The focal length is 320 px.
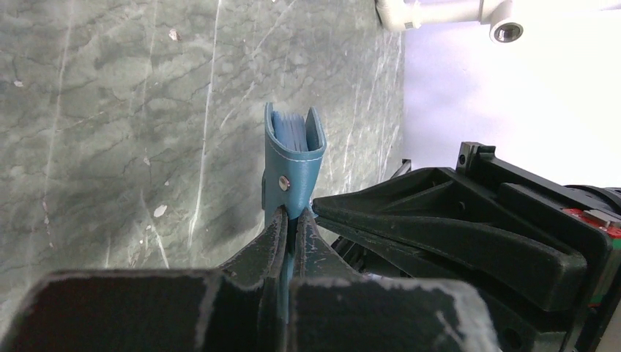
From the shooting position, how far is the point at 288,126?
0.473 feet

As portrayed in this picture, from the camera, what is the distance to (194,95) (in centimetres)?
18.4

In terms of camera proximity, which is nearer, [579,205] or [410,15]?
[579,205]

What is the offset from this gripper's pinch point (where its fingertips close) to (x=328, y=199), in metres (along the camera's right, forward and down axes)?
(0.017, 0.037, -0.005)

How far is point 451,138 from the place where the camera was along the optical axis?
24.43 inches

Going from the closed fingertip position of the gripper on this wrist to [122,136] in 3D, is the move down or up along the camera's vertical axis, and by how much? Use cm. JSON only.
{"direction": "up", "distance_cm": 3.8}

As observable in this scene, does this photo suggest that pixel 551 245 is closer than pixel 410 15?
Yes

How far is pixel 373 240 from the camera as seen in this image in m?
0.165

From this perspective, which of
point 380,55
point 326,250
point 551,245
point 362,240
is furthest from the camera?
point 380,55

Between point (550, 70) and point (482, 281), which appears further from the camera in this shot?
point (550, 70)

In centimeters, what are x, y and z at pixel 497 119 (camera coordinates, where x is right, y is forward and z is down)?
(34.1, 56.9, -10.7)

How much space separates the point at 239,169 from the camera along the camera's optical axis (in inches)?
8.80

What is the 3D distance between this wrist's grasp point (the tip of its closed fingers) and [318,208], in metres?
0.034

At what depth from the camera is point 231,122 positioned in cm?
21.2

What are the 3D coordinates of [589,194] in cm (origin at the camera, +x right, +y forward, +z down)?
(13.6, 15.1, 0.8)

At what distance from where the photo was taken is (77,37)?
0.130m

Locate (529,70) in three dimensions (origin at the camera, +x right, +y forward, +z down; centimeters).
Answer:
(36.6, 52.1, -18.0)

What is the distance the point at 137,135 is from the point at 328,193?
0.743ft

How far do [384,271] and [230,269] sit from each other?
33.3 cm

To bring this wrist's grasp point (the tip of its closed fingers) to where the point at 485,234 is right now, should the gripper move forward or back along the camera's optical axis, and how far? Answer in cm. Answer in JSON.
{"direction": "back", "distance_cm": 2.2}

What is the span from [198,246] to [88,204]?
2.84 inches

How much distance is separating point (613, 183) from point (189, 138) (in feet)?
2.167

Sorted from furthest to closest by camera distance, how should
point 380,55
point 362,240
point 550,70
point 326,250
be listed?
point 550,70 → point 380,55 → point 362,240 → point 326,250

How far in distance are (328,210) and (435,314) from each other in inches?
5.77

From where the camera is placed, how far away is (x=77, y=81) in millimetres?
131

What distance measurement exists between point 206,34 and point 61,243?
13.2 centimetres

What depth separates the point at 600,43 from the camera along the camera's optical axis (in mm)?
469
